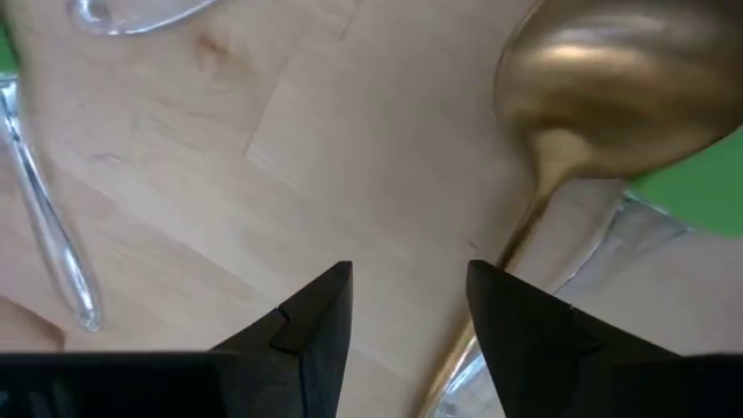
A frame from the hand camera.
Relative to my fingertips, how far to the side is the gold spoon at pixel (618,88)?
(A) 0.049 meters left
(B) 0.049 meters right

(B) 0.049 meters right

